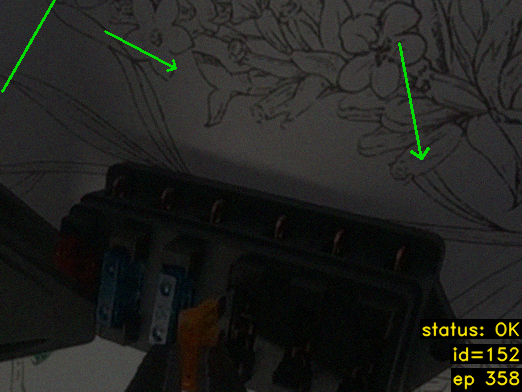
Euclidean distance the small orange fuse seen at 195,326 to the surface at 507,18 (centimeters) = 9.7
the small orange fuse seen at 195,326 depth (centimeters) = 14.1
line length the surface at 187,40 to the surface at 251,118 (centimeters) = 2.8
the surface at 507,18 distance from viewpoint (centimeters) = 16.0
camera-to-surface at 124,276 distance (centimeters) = 16.8
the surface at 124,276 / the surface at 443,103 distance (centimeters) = 8.8
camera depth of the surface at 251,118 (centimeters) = 18.4
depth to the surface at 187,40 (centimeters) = 18.8
